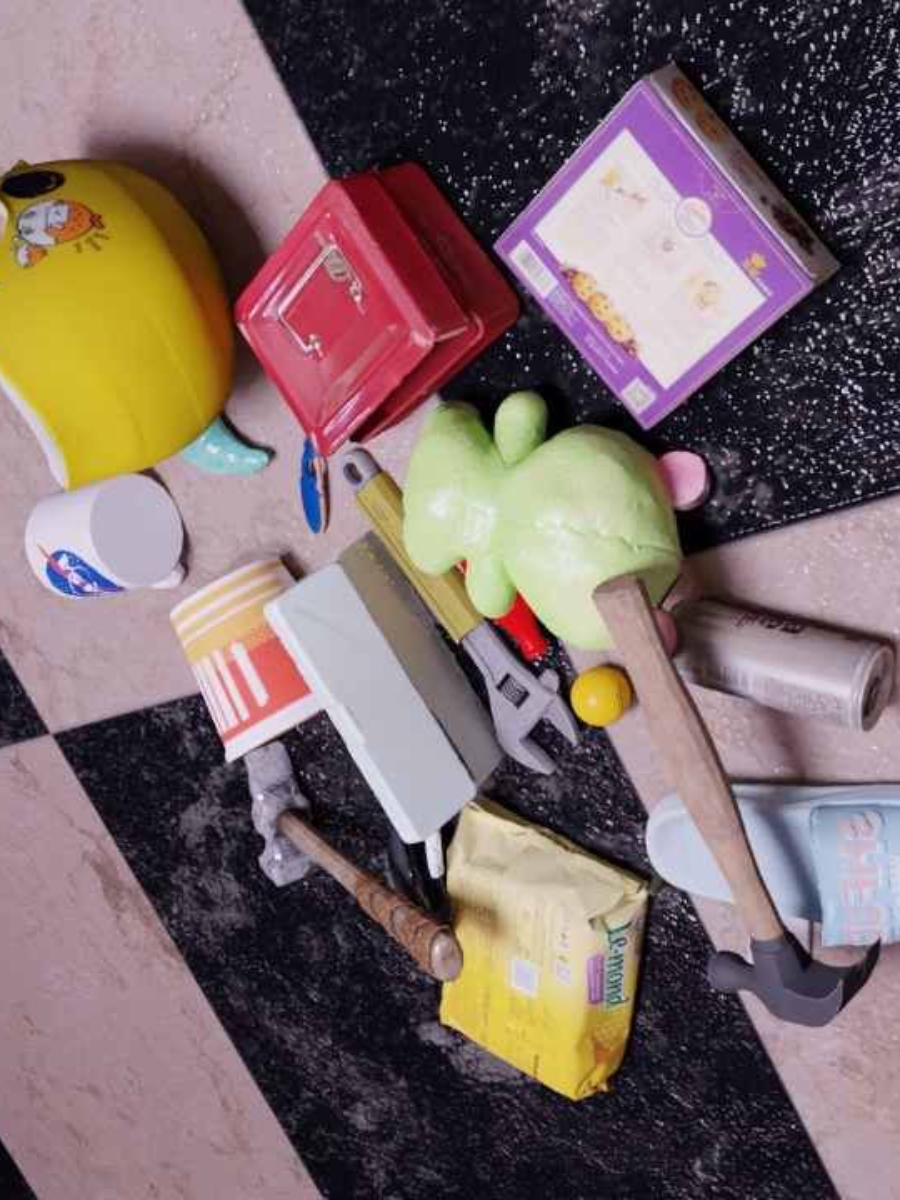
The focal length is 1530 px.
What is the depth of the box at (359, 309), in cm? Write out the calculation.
Endpoints: (268, 376), (467, 228)
Physical size ≈ 15.8 cm
Size in the image = √((467 - 268)² + (376 - 228)²) = 248 px
Depth = focal length × physical size / size in the image = 1530 × 15.8 / 248 = 97.5 cm
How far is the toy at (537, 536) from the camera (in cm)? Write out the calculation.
Endpoints: (408, 463), (678, 572)
Physical size ≈ 18.0 cm
Size in the image = √((678 - 408)² + (572 - 463)²) = 291 px
Depth = focal length × physical size / size in the image = 1530 × 18.0 / 291 = 94.6 cm
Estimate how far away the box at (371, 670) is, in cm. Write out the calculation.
Endpoints: (314, 571), (460, 811)
Physical size ≈ 19.8 cm
Size in the image = √((460 - 314)² + (811 - 571)²) = 281 px
Depth = focal length × physical size / size in the image = 1530 × 19.8 / 281 = 107.8 cm
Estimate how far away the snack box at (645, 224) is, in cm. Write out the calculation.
Endpoints: (577, 148), (744, 349)
Physical size ≈ 14.6 cm
Size in the image = √((744 - 577)² + (349 - 148)²) = 261 px
Depth = focal length × physical size / size in the image = 1530 × 14.6 / 261 = 85.6 cm
